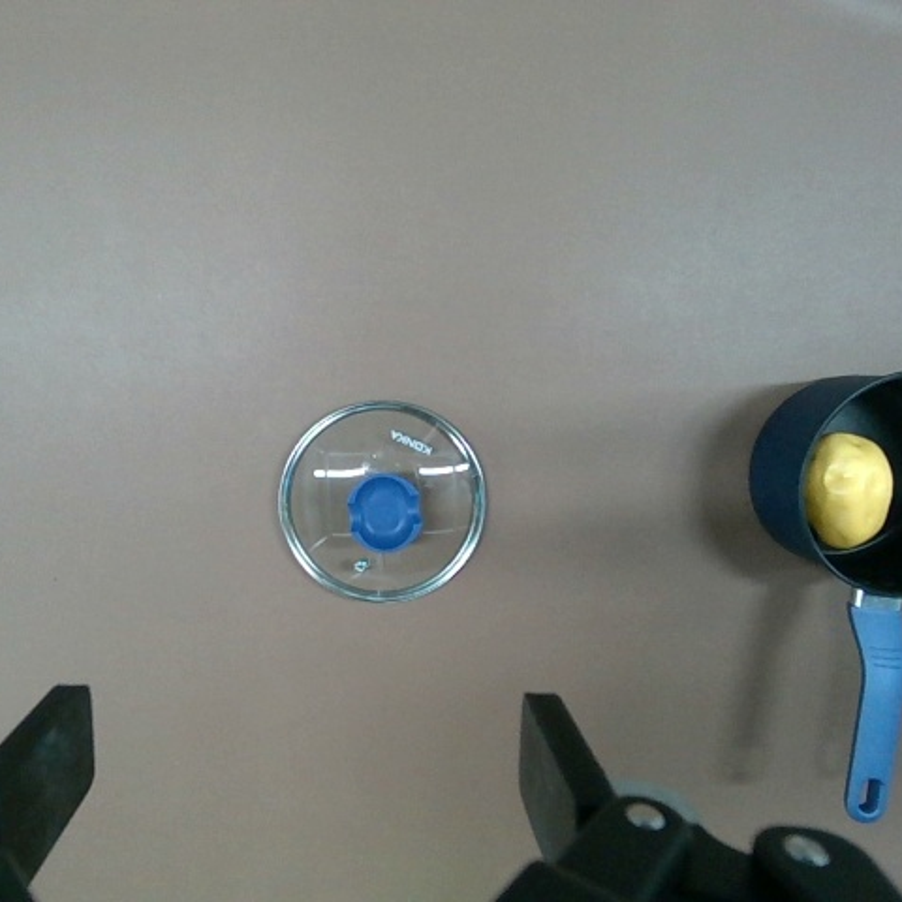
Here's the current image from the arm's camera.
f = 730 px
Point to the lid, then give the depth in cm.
382,502, 56.3 cm
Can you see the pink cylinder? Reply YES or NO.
NO
